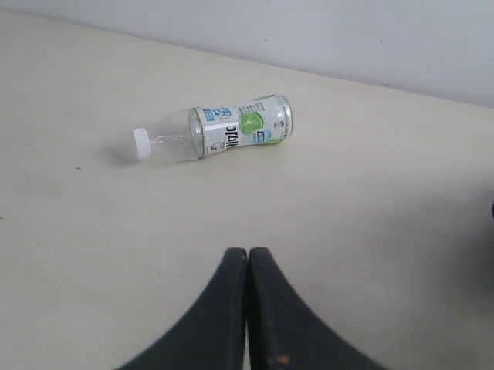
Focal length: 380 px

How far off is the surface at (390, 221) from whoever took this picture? Estimated at 48.8 cm.
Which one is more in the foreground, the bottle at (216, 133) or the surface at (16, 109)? The closer one is the bottle at (216, 133).
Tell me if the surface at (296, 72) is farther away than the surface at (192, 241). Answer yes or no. Yes.
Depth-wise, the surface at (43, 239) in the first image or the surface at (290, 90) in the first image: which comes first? Closer: the surface at (43, 239) in the first image
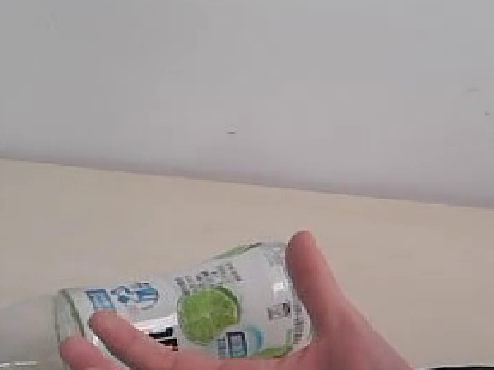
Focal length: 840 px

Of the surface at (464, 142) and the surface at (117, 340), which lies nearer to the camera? That would be the surface at (117, 340).
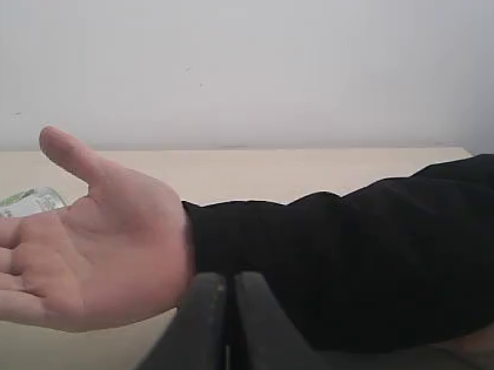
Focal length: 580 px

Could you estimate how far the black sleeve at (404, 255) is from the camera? Around 32.6 cm.
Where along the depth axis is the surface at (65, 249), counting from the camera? I'd estimate 32.7 cm.
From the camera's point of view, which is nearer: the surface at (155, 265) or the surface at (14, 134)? the surface at (155, 265)
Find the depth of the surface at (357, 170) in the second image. Around 72.6 cm.
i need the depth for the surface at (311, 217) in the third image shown The depth is 33.8 cm.
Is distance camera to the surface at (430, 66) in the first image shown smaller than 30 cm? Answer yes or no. No.
